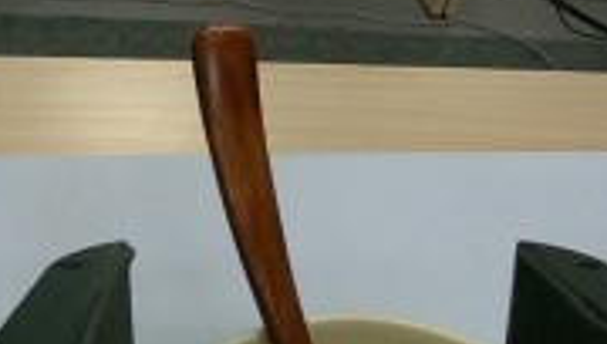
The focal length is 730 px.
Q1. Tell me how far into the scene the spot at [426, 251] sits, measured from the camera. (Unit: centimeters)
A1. 30.0 centimeters or so.

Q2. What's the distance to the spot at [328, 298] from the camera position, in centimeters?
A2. It's roughly 27.2 centimeters from the lens.

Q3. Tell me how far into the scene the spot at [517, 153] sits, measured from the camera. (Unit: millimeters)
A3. Its depth is about 357 millimeters.

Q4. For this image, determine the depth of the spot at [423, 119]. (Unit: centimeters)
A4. That's 39.9 centimeters.

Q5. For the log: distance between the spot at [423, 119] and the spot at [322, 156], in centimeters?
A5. Close to 9.0 centimeters.

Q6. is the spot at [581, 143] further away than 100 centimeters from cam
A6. no

